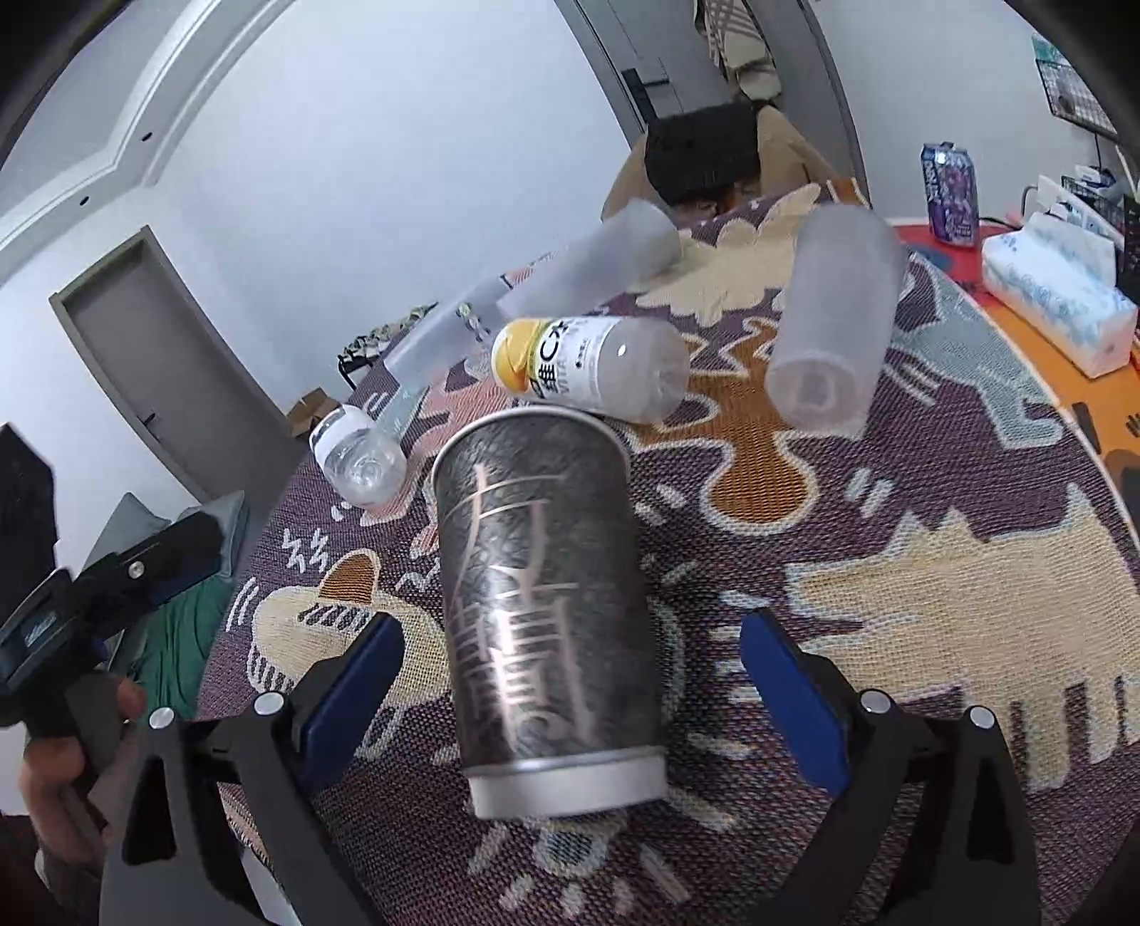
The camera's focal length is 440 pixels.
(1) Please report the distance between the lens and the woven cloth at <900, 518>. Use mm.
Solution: The woven cloth at <900, 518> sits about 152 mm away.
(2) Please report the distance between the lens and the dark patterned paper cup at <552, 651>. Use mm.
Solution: The dark patterned paper cup at <552, 651> sits about 118 mm away.
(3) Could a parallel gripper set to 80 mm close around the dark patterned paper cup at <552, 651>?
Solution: yes
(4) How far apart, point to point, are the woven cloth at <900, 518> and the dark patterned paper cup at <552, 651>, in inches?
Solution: 6.2 in or so.
